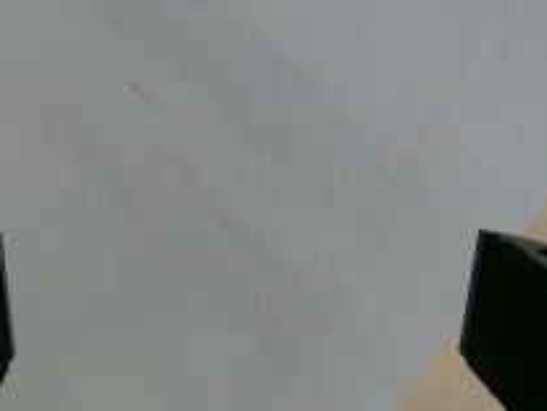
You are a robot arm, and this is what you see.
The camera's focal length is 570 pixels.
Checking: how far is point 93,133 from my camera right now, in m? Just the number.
0.240
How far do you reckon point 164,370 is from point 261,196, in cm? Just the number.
8.8
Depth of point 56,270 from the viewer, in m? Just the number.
0.234
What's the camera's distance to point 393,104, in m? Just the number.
0.277
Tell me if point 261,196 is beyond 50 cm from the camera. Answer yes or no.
no
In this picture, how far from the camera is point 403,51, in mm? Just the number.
279
